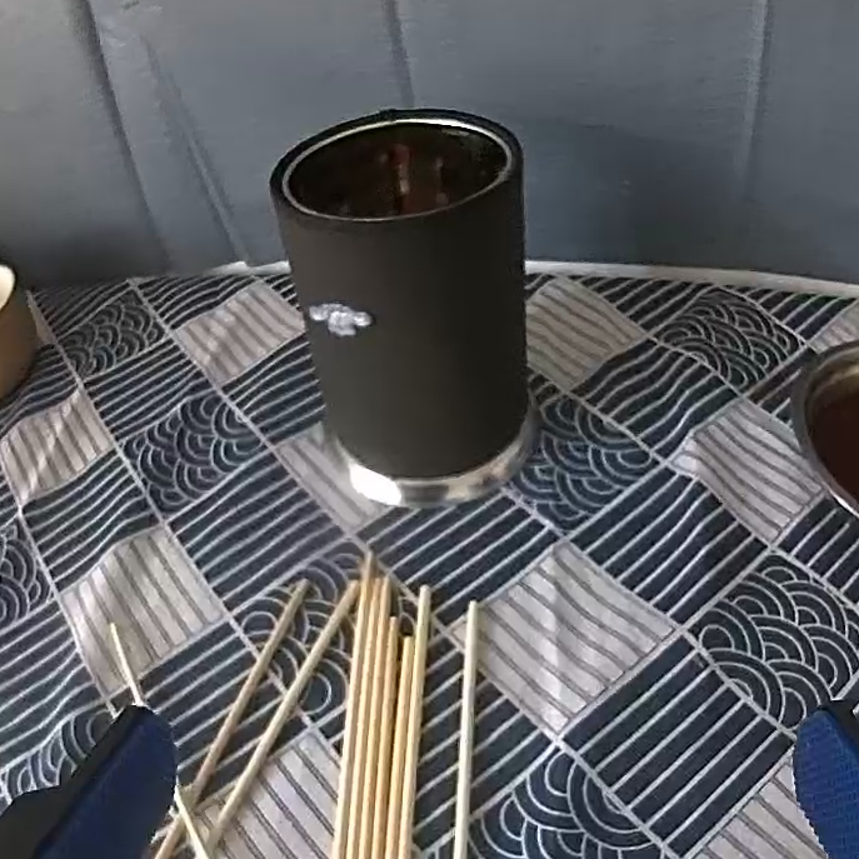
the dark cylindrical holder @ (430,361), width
9.7 cm
